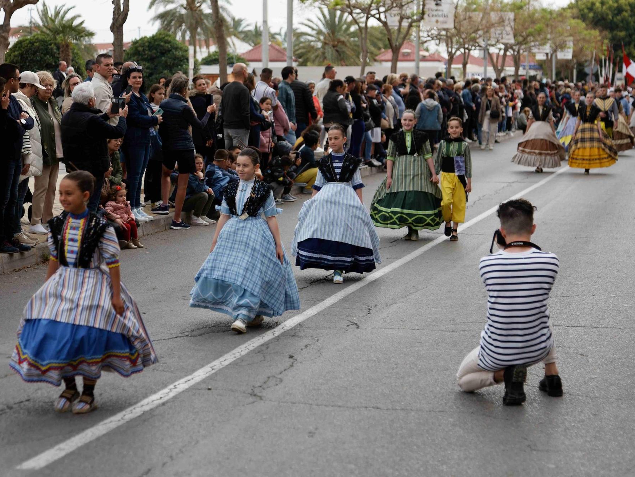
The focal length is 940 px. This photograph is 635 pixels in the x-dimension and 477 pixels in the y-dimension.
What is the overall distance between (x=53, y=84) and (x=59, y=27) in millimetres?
36950

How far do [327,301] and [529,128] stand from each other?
14690 millimetres

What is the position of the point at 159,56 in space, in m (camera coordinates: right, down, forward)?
(-7.47, -8.58, 44.49)

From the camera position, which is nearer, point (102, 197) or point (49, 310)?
point (49, 310)

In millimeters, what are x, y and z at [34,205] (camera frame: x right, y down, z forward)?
(-3340, -383, 11075)

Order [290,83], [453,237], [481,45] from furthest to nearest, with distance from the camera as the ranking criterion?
[481,45], [290,83], [453,237]

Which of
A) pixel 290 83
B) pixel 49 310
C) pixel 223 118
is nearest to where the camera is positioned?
pixel 49 310

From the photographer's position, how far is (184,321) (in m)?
7.60

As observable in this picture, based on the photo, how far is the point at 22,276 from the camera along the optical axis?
31.3 feet

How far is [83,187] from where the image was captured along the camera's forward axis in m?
5.35

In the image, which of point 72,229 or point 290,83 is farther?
point 290,83

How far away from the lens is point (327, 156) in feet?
31.4

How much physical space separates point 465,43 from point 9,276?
49017mm

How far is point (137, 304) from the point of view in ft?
27.0

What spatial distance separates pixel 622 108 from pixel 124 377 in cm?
2297

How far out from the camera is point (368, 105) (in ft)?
66.7

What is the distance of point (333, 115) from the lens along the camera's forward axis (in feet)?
60.6

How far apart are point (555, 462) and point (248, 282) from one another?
3.14m

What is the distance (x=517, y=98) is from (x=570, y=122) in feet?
39.3

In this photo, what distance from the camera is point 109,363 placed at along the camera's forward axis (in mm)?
5328

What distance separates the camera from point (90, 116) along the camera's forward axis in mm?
10576

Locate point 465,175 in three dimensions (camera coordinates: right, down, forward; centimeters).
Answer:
(188, -80, 1206)

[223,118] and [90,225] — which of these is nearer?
[90,225]
